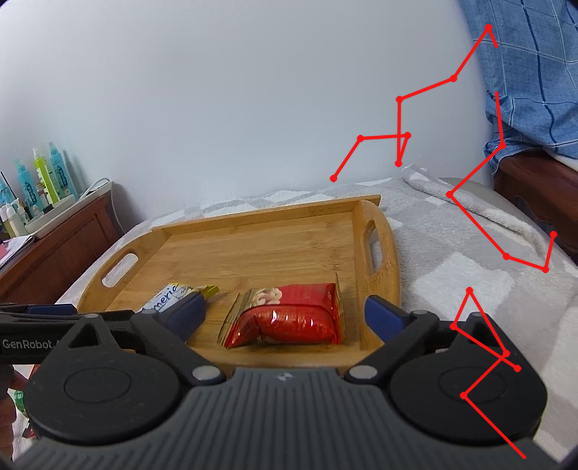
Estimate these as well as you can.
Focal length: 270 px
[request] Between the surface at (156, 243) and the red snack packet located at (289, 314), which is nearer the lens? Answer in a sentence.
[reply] The closer one is the red snack packet located at (289, 314).
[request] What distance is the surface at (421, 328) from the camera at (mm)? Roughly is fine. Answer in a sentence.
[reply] It's 77 mm away.
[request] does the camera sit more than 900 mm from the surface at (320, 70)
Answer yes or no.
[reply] No.
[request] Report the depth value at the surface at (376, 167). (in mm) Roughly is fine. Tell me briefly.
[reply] Looks like 539 mm.
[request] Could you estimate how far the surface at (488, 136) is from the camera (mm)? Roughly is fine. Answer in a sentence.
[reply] The camera is 445 mm from the surface at (488, 136).
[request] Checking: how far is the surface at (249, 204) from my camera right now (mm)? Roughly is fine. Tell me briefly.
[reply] Roughly 548 mm.
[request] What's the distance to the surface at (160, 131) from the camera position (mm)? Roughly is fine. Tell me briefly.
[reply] Close to 572 mm.
